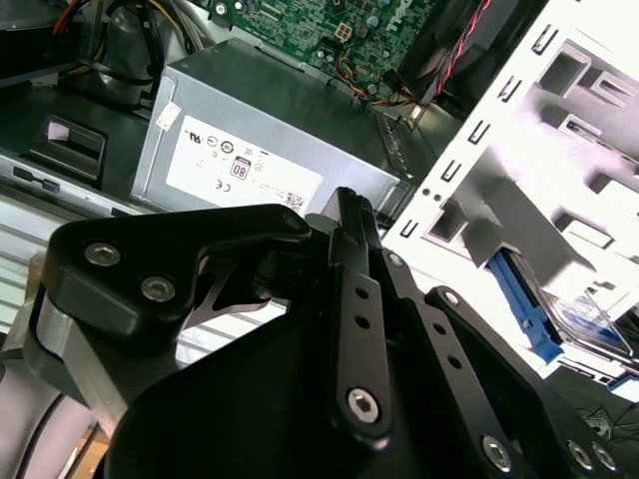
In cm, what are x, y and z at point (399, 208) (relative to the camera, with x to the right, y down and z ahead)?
(4.5, -1.6, 21.7)

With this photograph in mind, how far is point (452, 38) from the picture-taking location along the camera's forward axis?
197 millimetres

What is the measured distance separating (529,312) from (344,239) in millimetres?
256

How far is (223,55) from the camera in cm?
25.2

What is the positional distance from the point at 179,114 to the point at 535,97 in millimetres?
294

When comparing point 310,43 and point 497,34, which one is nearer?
point 497,34

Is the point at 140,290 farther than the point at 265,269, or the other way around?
the point at 265,269

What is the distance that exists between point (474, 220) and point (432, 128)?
17.1cm

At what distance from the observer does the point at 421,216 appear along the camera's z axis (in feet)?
0.684

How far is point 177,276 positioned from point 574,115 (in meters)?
0.352

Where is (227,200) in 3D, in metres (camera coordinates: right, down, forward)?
(-0.052, -0.021, 0.224)

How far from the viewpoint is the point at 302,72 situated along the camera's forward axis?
32.8 cm

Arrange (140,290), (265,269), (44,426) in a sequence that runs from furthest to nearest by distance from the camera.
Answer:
(44,426) → (265,269) → (140,290)

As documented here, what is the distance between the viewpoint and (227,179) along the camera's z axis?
0.217 meters

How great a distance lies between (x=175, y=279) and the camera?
77 mm

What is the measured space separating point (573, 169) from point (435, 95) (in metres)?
0.252

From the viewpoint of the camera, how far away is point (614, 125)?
34.2 centimetres

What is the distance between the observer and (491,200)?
379 millimetres

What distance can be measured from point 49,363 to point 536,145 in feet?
1.276

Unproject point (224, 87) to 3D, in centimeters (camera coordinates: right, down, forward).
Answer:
(-4.8, -7.6, 20.0)

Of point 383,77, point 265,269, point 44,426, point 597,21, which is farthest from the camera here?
point 44,426

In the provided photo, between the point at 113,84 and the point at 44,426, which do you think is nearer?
the point at 113,84

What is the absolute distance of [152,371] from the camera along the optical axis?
0.227 feet
